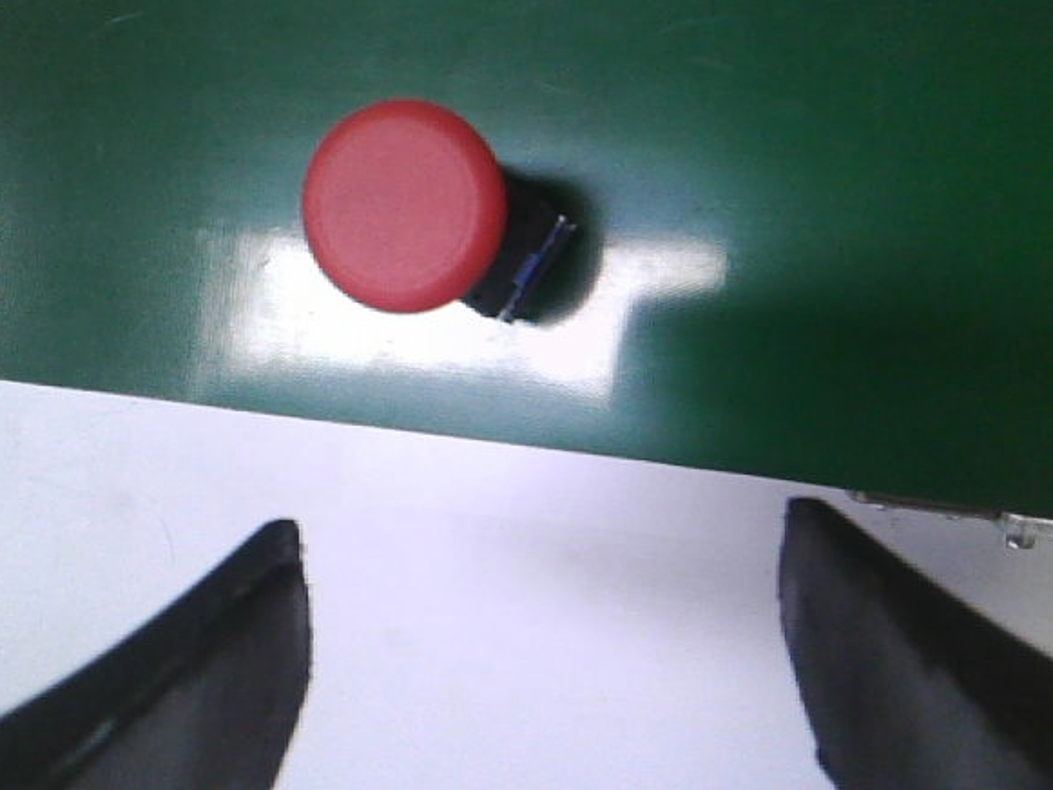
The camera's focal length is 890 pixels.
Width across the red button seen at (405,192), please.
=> About 1.5 inches, judging by the image.
